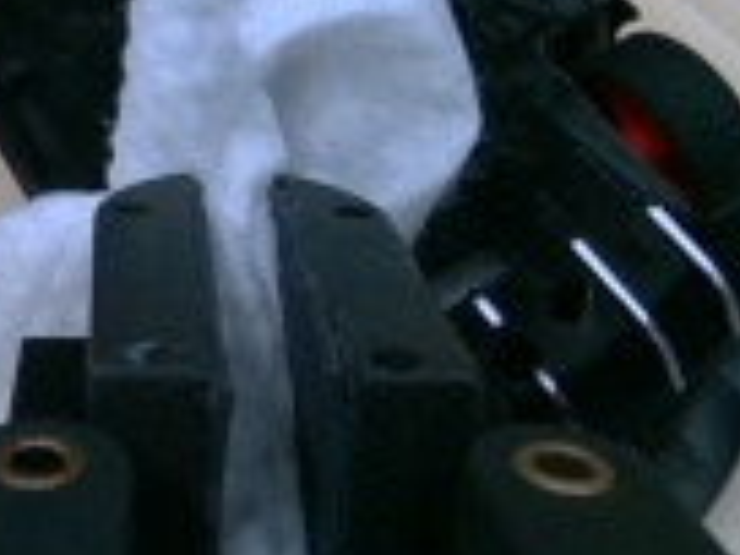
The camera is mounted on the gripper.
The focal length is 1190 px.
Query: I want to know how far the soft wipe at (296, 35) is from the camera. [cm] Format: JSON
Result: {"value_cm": 9.3}
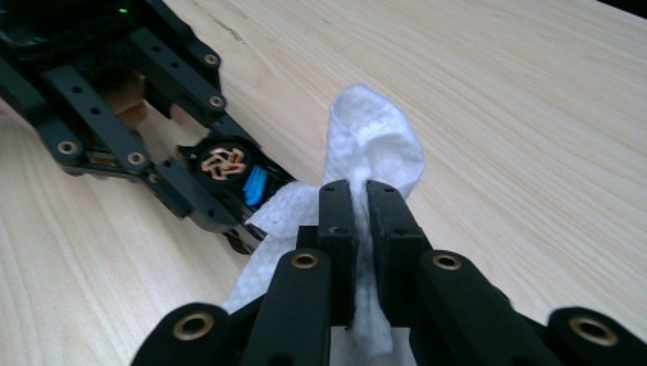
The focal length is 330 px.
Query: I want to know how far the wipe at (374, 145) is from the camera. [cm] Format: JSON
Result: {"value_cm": 14.6}
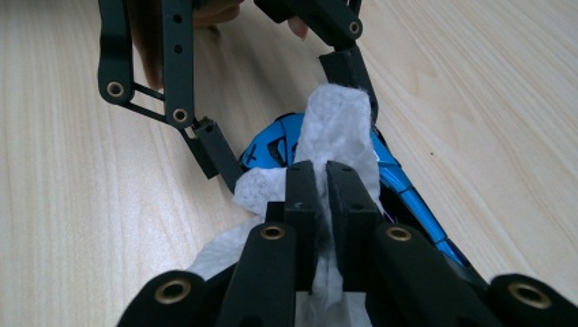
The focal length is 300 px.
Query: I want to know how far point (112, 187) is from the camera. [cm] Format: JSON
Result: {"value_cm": 14.2}
